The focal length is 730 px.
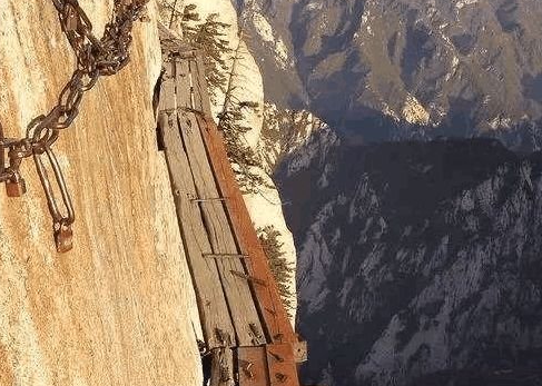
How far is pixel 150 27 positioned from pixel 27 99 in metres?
6.55

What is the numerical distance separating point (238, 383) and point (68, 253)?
4256mm

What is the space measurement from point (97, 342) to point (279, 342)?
13.3ft

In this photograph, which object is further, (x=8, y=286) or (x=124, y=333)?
(x=124, y=333)

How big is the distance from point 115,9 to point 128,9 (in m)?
0.16

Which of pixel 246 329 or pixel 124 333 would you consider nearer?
pixel 124 333

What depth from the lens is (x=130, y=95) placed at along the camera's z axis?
27.3ft

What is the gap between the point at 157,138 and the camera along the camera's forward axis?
11111 mm

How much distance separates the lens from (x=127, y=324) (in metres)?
6.19

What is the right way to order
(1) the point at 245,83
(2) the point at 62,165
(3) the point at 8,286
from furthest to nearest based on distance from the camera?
(1) the point at 245,83
(2) the point at 62,165
(3) the point at 8,286

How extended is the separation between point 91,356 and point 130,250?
210 centimetres

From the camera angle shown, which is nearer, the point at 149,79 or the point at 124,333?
the point at 124,333

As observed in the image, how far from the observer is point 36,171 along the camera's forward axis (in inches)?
173

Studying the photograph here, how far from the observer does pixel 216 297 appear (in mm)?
9540

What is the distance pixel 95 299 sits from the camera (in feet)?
17.2

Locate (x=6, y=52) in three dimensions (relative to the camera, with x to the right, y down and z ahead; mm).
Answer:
(-1551, -821, 4225)

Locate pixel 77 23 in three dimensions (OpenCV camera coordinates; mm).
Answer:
(-1442, -1258, 5405)

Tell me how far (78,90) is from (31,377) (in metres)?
2.00

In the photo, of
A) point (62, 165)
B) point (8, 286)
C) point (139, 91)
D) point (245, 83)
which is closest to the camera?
point (8, 286)

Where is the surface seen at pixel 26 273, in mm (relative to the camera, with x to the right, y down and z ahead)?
(-1402, 458, 4083)

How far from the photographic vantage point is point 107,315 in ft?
18.2

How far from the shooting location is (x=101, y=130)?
6450 mm

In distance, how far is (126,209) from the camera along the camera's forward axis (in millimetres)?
6986
